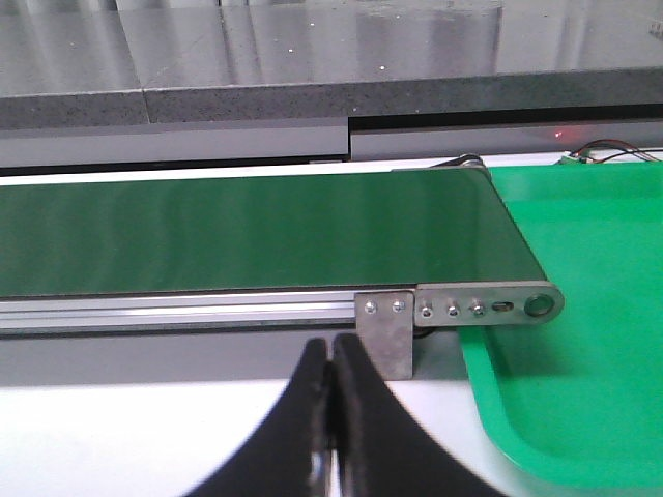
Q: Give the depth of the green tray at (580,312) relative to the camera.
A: Roughly 35.7 cm from the viewpoint.
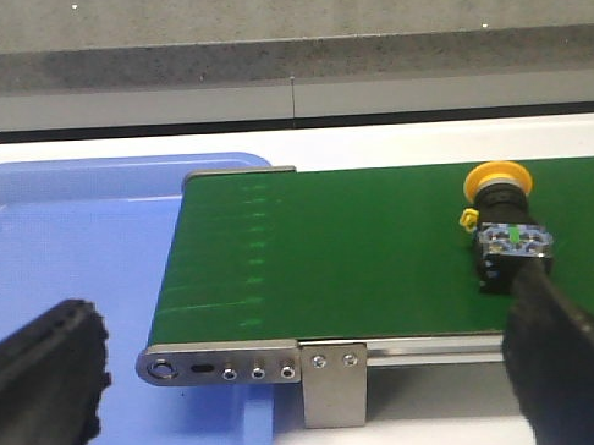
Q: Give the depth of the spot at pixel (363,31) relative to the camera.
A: Roughly 53.9 cm from the viewpoint.
